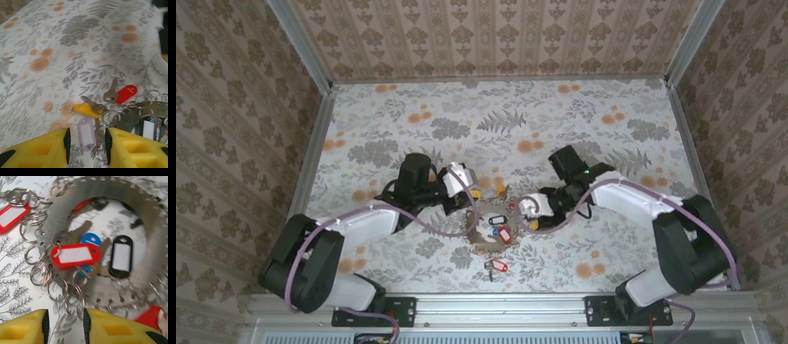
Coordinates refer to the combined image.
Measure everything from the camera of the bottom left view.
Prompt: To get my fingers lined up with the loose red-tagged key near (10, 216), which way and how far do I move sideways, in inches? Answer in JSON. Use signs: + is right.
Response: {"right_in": -2.3}

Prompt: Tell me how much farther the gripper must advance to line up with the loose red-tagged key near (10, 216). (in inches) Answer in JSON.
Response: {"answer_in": 3.8}

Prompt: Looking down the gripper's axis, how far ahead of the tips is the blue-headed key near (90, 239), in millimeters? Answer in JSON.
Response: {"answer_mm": 82}

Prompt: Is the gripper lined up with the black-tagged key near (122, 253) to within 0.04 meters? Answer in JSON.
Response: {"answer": false}

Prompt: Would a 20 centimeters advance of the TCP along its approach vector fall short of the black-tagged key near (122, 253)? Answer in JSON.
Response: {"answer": false}

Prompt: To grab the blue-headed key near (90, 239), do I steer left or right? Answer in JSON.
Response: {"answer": "right"}

